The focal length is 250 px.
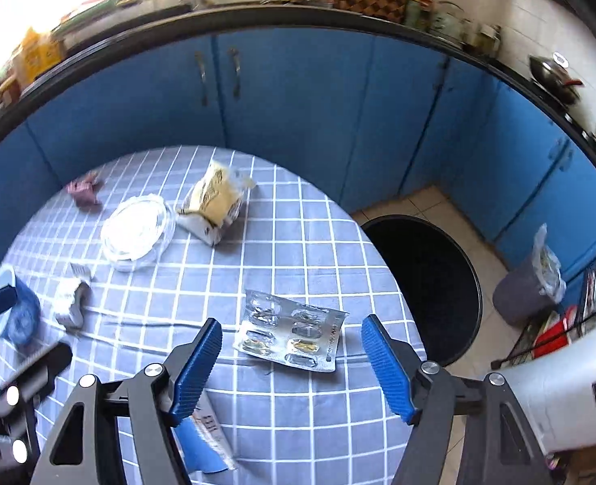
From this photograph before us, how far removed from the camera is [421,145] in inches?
33.96

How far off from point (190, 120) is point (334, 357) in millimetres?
467

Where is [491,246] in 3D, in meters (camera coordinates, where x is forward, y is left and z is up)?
(1.035, -1.029, -0.004)

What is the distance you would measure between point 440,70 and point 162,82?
31.61 inches

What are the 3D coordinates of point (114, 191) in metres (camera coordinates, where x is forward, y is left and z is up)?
(0.253, 0.235, 0.069)

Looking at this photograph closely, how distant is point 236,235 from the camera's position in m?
0.224

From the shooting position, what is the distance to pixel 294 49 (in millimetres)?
389

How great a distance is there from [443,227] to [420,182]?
0.246 metres

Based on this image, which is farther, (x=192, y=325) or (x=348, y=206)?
(x=348, y=206)

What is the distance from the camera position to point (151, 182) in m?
0.263

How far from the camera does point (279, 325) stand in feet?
0.583

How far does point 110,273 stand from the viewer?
19.0 centimetres

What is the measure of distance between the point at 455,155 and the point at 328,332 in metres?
1.256

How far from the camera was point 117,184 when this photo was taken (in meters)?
0.261

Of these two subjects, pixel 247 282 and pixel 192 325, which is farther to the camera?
pixel 247 282

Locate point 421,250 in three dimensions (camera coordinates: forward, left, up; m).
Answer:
(0.374, -0.204, -0.011)

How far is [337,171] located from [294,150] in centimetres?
20.2

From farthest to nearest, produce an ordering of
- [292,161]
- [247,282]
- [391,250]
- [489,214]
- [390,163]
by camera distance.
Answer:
[489,214], [390,163], [292,161], [391,250], [247,282]

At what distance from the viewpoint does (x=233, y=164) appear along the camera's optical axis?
0.927ft

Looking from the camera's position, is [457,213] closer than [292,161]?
No

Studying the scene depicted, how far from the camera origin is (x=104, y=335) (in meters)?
0.156

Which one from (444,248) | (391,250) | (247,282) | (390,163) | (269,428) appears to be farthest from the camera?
(390,163)

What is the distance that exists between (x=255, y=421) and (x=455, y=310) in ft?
1.104
